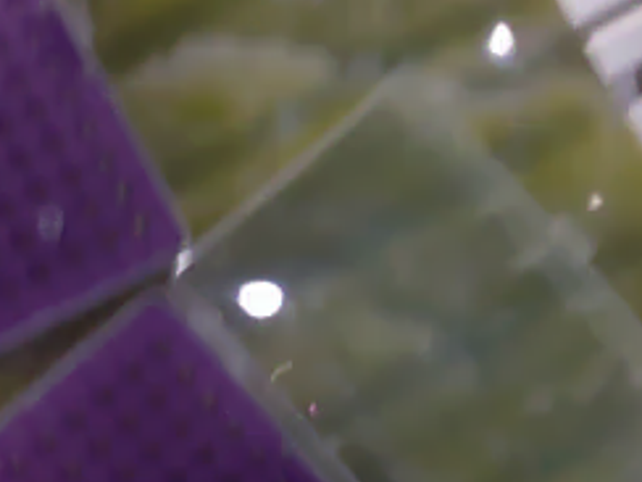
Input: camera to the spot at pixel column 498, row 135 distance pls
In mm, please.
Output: It's about 327 millimetres away.
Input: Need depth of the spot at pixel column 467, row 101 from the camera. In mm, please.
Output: About 326 millimetres.
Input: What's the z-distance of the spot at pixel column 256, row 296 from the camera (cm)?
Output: The depth is 31.8 centimetres.
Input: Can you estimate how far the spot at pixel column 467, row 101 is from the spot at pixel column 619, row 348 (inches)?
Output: I'd say 3.1 inches.
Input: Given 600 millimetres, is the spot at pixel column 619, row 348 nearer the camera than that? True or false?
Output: True.
